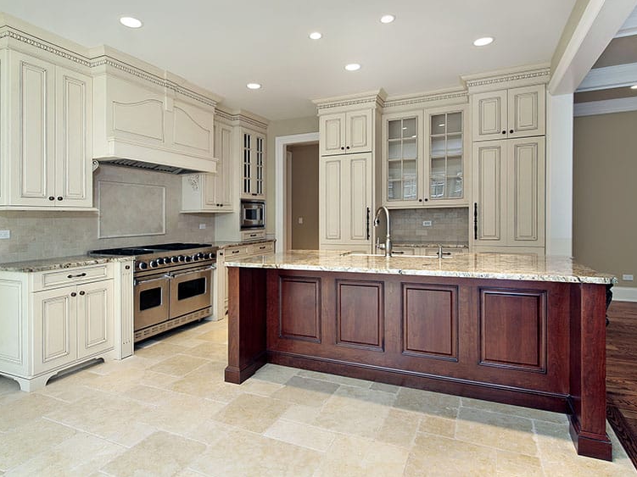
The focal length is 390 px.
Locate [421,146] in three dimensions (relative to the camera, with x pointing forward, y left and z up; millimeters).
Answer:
(4734, -1272, 1143)

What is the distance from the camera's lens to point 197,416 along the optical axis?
2.37 metres

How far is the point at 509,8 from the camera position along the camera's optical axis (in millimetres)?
2810

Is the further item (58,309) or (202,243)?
(202,243)

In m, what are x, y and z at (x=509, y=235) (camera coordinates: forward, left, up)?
(4.06, -2.04, 0.04)

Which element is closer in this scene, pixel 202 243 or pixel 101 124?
pixel 101 124

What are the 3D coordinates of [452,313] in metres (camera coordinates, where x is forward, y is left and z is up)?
(2.50, -0.88, -0.49)

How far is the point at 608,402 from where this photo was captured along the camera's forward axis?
2458 mm

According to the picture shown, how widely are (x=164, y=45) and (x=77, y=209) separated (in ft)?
5.28

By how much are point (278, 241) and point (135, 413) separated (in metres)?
3.68

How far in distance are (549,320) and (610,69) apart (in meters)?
3.69

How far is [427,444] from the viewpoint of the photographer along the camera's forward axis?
2.02m

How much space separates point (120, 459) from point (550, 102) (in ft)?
15.0

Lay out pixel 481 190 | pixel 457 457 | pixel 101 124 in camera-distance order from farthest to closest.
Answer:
pixel 481 190, pixel 101 124, pixel 457 457

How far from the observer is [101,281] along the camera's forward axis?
3257 millimetres

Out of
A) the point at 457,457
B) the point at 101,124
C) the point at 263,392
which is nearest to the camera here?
the point at 457,457

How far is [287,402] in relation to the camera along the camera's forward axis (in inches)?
99.7

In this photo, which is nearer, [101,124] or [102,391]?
[102,391]

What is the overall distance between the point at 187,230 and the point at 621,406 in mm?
4658

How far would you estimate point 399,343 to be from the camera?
2674mm

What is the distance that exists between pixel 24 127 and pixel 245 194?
283 centimetres

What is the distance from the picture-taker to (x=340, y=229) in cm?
490

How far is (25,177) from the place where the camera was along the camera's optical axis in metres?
2.96
